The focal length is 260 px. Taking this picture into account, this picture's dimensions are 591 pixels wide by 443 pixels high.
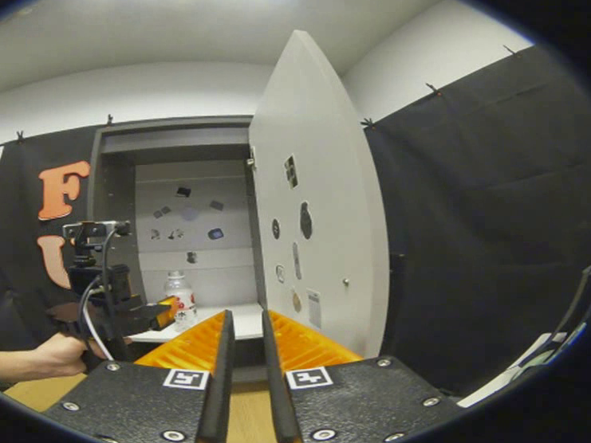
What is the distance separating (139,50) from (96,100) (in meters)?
0.58

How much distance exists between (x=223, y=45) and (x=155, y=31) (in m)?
0.58

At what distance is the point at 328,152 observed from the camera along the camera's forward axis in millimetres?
224

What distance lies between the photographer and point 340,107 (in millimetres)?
196

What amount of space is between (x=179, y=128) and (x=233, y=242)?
0.48 metres

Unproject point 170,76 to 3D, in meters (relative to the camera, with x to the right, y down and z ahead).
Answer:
(-0.913, -1.302, 1.502)

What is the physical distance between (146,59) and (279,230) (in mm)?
2135

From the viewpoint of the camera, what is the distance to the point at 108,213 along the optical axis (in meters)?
0.50

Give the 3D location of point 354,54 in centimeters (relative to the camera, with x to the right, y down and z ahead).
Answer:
(65.8, -174.3, 186.4)

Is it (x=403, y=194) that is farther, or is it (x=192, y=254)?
(x=403, y=194)

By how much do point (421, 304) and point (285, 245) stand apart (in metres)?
1.09

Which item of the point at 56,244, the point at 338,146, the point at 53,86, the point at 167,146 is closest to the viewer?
the point at 338,146

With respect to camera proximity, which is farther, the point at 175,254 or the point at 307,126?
the point at 175,254

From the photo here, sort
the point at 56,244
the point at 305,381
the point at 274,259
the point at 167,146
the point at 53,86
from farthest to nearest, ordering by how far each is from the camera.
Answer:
the point at 53,86 → the point at 56,244 → the point at 167,146 → the point at 274,259 → the point at 305,381

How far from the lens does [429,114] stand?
105.9cm

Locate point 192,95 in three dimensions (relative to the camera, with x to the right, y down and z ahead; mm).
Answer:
(-719, -1078, 1556)

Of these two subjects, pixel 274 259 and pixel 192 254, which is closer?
pixel 274 259

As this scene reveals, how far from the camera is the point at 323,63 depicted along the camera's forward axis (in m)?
0.21

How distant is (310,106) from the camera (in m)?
0.24

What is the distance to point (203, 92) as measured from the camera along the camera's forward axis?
5.234 ft

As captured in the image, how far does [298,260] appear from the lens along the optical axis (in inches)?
12.89

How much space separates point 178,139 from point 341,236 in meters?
0.52

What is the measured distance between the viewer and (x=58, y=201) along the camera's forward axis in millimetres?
744
